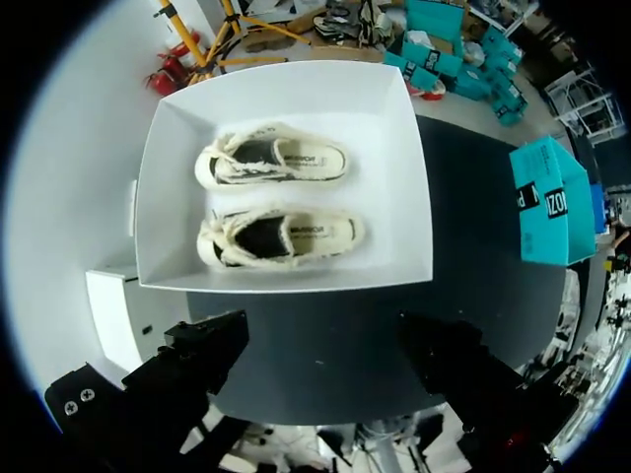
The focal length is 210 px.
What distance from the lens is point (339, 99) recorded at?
29.6cm

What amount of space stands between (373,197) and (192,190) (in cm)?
32.8

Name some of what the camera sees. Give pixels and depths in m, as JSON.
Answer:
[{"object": "cream black-trimmed sneaker", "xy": [281, 236], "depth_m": 0.264}]

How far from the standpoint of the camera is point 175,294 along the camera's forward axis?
35.1cm

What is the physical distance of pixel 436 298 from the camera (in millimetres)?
345

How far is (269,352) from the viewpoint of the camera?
0.344 m

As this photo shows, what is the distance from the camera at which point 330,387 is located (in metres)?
0.345

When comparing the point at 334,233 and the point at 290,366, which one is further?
the point at 290,366

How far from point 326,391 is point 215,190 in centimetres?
44.3

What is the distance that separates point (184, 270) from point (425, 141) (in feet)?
1.702

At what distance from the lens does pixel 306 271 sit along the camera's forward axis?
1.067 ft

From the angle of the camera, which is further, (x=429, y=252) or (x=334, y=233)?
(x=334, y=233)

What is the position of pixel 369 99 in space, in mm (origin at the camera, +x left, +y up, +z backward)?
(-82, 248, -291)

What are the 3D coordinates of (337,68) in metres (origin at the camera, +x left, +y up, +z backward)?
(-0.022, 0.242, -0.214)

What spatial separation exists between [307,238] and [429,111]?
1.312 meters

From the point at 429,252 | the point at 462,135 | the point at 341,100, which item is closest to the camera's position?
the point at 429,252

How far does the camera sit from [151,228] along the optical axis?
9.22 inches

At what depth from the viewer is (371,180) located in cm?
34.0
